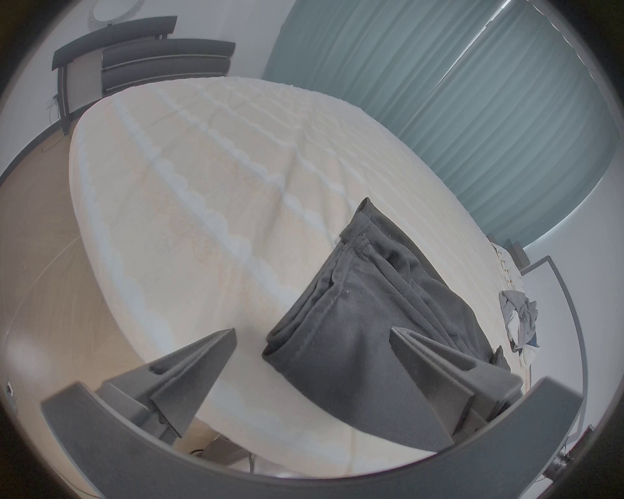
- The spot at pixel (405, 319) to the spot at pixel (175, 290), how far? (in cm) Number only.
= 18.2
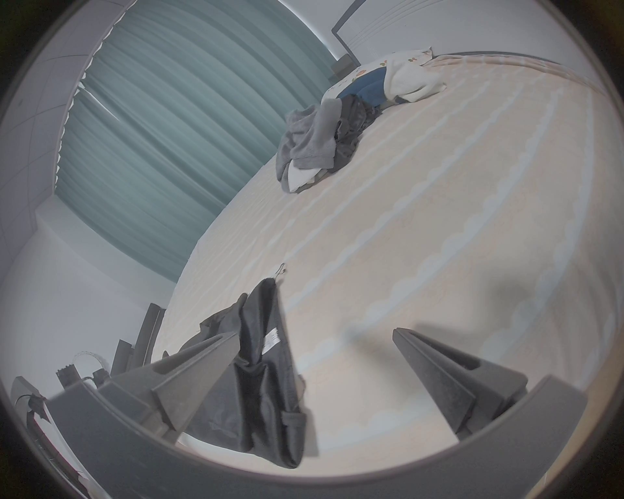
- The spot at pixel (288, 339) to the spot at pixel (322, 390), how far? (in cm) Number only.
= 7.0
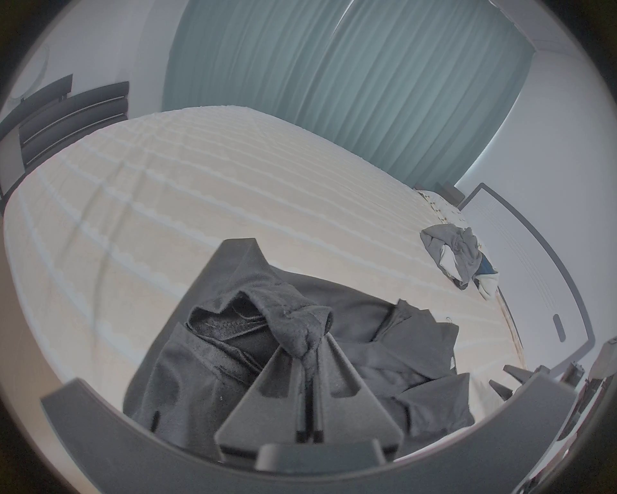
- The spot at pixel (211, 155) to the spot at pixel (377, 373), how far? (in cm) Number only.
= 51.4
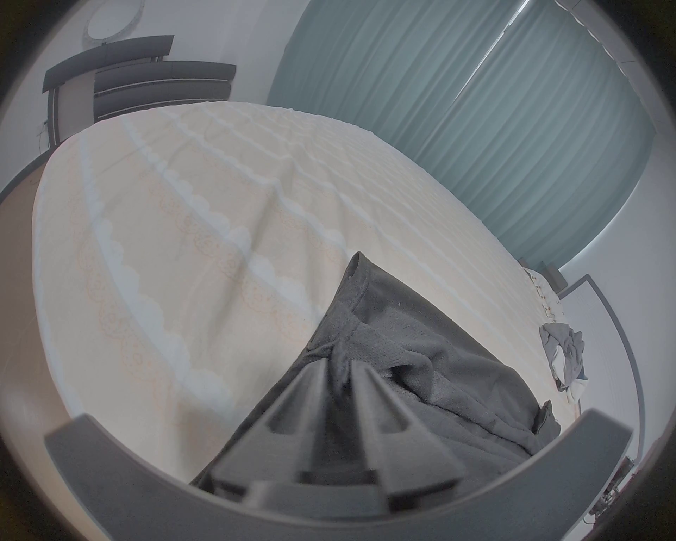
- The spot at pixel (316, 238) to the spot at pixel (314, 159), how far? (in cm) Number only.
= 19.0
